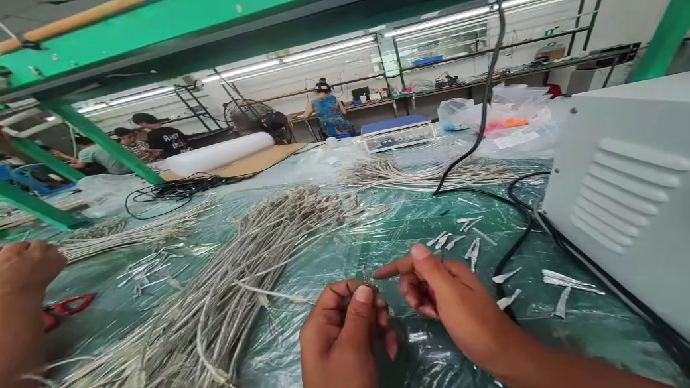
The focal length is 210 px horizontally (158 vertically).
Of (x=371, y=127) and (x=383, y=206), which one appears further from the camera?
(x=371, y=127)

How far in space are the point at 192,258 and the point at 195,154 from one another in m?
0.951

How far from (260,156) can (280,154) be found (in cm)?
12.8

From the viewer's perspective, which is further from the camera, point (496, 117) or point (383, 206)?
point (496, 117)

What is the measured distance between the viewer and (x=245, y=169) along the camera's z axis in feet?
3.567

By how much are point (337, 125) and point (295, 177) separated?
199.4 cm

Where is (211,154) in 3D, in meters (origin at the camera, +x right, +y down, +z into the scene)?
(-0.703, -0.283, 1.234)

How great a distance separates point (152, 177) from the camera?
116.7 cm

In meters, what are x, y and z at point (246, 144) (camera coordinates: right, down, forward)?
(-0.555, -0.378, 1.293)

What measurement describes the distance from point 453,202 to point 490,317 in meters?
0.315

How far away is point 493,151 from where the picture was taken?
55.7cm

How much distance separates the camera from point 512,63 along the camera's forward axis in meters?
2.415

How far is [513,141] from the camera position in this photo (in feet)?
1.824

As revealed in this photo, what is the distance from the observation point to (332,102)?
7.755 feet

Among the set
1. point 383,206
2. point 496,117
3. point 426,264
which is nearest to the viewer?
point 426,264

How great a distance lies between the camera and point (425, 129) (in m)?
0.778

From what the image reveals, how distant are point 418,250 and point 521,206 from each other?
326 millimetres

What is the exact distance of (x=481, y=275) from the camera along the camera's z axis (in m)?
0.264

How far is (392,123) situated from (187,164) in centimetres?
107.0

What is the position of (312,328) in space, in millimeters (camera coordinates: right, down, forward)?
(-24, 142, 178)

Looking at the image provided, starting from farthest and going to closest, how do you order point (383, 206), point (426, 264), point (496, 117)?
1. point (496, 117)
2. point (383, 206)
3. point (426, 264)

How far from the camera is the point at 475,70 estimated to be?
2.456 metres
